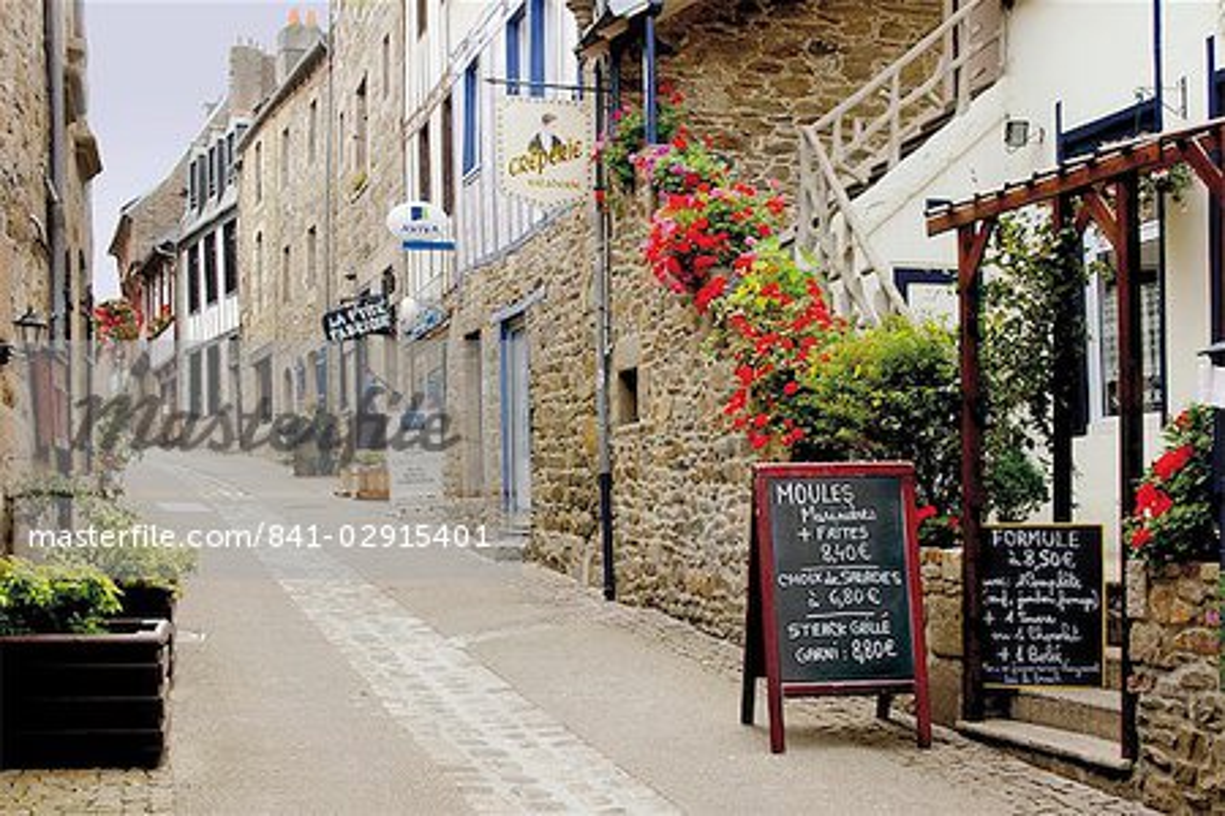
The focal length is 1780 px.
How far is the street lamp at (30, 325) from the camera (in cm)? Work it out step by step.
Opposite edges: (30, 307), (30, 347)
True span: about 25.2 cm
Span in the image = 347 - 307 = 40 px
Distance from the camera = focal length * true span / span in the image = 1780 * 25.2 / 40 = 1121.4 cm
